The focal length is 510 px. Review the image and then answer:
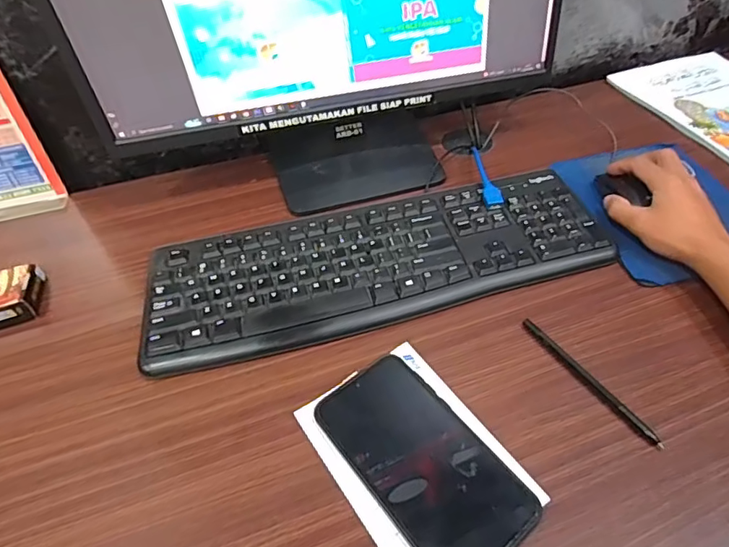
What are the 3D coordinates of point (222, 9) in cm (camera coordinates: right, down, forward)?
(-12.8, -24.6, 47.8)

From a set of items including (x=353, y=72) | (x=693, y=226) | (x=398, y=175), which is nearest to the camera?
(x=693, y=226)

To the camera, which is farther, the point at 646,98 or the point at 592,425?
the point at 646,98

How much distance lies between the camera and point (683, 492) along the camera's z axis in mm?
332

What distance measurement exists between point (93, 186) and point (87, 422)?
1.177 ft

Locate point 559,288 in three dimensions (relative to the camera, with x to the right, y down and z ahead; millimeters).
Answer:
(184, 14, 459)

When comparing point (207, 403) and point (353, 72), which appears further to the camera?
point (353, 72)

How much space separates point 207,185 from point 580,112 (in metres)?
0.49

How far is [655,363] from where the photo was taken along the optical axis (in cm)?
39.6

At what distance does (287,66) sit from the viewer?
1.719ft

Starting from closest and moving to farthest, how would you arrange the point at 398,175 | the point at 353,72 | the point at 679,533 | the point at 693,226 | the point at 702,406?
the point at 679,533 → the point at 702,406 → the point at 693,226 → the point at 353,72 → the point at 398,175

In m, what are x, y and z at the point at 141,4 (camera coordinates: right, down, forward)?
(-0.193, -0.238, 0.463)

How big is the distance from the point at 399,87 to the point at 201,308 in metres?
0.32

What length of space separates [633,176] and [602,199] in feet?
0.12

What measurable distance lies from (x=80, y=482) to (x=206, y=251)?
217 millimetres

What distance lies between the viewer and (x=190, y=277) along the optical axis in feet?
1.63

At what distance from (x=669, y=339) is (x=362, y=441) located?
270 mm

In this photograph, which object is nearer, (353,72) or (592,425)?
(592,425)

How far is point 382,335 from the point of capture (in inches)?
17.45

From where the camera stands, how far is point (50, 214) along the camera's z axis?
2.071 ft

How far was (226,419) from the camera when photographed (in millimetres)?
412

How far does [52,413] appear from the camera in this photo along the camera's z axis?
1.433ft

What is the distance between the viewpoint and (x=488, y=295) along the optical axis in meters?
0.46
